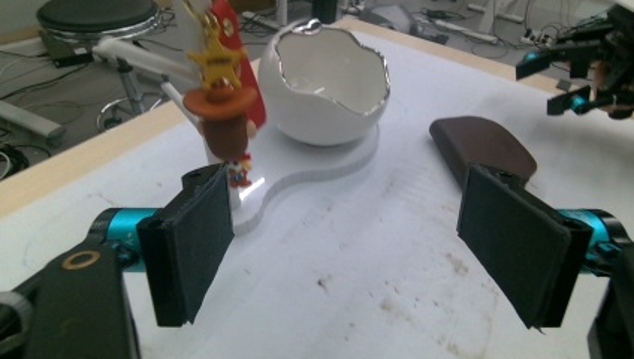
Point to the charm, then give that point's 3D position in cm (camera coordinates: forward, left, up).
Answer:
(220,112), at (17.5, 5.2, 3.6)

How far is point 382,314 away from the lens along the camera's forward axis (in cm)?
23.4

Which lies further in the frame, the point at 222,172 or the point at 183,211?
the point at 222,172

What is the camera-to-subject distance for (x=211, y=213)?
3.46 inches

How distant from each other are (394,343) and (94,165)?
32.8 centimetres

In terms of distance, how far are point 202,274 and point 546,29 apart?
3212mm

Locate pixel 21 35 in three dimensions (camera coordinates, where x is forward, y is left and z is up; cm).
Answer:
(168.7, 154.3, 75.5)

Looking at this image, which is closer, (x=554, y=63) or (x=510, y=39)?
(x=554, y=63)

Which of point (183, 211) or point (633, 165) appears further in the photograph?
point (633, 165)

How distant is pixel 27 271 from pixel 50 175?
0.12m

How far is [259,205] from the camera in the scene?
0.920 ft

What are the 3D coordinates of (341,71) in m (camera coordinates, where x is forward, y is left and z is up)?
(0.371, -0.028, 0.124)

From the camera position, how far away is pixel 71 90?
1490mm

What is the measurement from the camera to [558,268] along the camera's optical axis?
68 millimetres

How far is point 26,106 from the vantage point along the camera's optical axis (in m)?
1.37

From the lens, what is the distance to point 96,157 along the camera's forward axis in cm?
34.2

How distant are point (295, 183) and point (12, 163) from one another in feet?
4.33

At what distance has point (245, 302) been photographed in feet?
0.76
